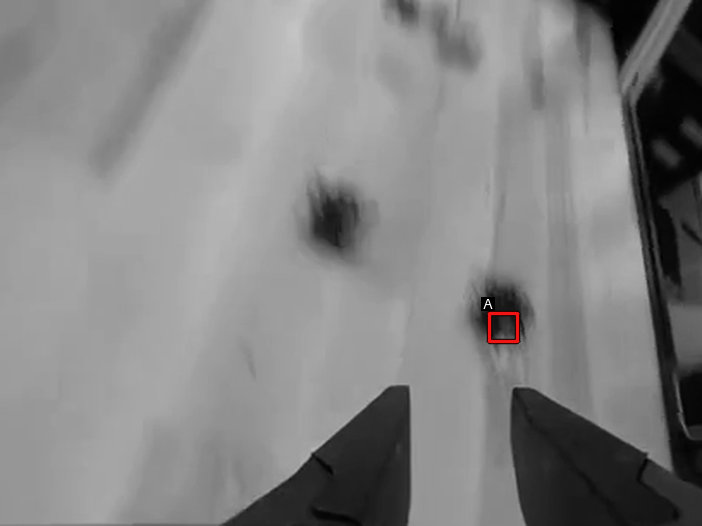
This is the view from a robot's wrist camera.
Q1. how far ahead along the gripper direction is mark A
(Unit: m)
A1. 0.169

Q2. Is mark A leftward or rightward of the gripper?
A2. right

